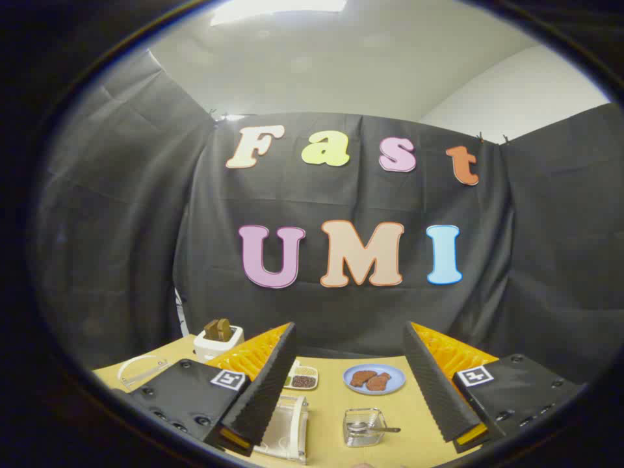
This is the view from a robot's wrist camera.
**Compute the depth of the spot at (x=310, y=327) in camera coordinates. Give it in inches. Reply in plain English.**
I'd say 34.5 inches.

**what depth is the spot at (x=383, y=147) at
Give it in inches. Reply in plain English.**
39.2 inches.

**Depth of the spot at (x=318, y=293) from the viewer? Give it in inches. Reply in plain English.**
Close to 35.4 inches.

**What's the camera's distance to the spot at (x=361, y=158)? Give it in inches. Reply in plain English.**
39.5 inches from the camera.

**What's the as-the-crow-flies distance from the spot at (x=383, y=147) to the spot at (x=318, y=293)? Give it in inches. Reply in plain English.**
approx 35.5 inches

